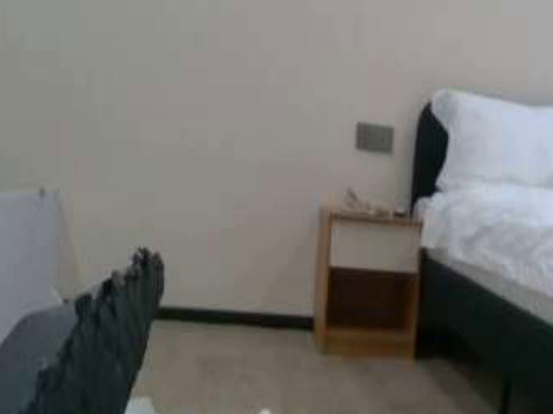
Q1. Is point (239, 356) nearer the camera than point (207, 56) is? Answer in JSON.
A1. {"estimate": true}

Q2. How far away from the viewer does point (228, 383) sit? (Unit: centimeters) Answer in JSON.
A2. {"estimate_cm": 183}

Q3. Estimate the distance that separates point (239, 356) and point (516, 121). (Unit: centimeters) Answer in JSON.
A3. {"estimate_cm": 142}

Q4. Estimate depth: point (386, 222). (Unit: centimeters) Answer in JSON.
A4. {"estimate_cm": 217}

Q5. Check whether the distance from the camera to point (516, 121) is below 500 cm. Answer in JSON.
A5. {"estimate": true}

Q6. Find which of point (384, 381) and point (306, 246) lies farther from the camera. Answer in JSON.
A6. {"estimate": "point (306, 246)"}

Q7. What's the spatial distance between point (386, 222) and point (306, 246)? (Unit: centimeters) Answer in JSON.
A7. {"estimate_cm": 45}

